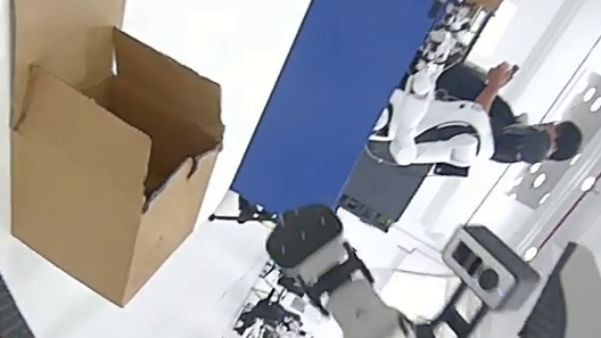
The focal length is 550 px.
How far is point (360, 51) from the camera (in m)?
1.14
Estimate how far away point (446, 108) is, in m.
2.53
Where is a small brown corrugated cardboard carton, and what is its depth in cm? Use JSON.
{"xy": [113, 128], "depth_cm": 24.7}
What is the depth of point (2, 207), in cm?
29.3
